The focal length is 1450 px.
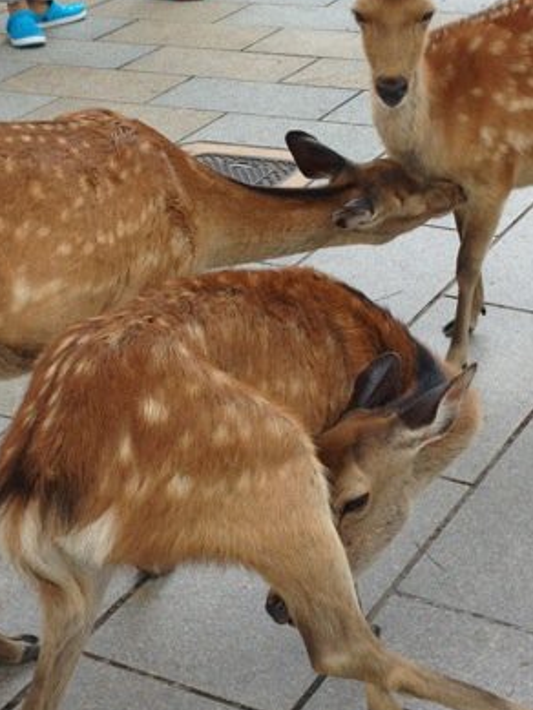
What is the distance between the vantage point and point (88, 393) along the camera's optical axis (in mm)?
2440

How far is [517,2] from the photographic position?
14.5 ft

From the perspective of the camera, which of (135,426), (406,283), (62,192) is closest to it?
(135,426)

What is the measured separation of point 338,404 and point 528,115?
1.66 metres

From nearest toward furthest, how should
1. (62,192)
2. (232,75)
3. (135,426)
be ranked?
(135,426)
(62,192)
(232,75)

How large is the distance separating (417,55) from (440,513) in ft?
4.10

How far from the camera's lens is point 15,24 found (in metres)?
7.26

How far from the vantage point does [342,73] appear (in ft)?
21.3

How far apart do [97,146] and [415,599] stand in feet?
4.08

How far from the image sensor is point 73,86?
6629 mm

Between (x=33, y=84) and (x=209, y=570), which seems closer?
(x=209, y=570)

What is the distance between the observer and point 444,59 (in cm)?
415

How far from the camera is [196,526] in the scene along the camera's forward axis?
7.97 feet

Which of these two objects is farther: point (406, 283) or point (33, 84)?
point (33, 84)

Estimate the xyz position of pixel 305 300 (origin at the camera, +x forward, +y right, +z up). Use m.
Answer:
(2.85, 0.08, 0.11)

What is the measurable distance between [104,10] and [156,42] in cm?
81

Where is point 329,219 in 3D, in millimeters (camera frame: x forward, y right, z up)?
(3615, 156, 337)

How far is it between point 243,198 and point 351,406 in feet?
3.03

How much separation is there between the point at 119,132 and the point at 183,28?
4.16m

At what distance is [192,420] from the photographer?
2430mm

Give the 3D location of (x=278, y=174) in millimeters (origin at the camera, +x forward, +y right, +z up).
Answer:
(5304, 43, 661)

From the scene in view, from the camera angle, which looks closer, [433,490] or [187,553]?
[187,553]

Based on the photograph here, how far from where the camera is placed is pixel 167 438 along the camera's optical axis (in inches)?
94.9
